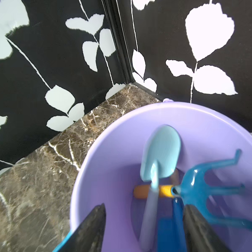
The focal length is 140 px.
distance from fingertips to the pale-blue scoop located at column 160, row 152 (millimetres)	145
